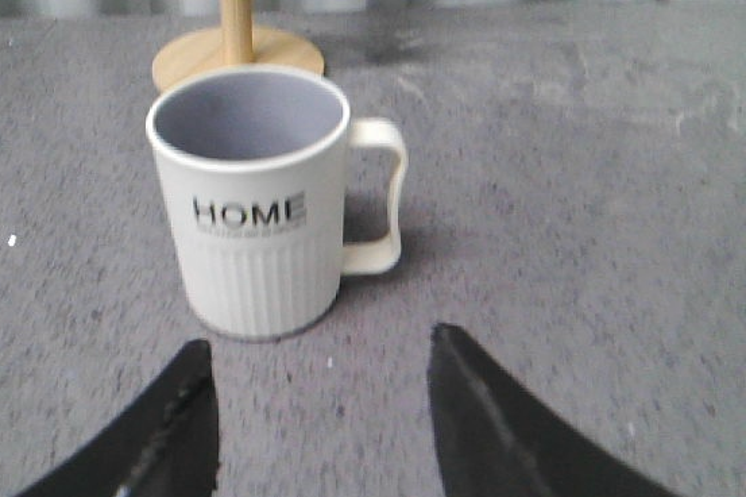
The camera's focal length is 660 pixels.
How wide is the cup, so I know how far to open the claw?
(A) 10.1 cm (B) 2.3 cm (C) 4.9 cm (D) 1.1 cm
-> A
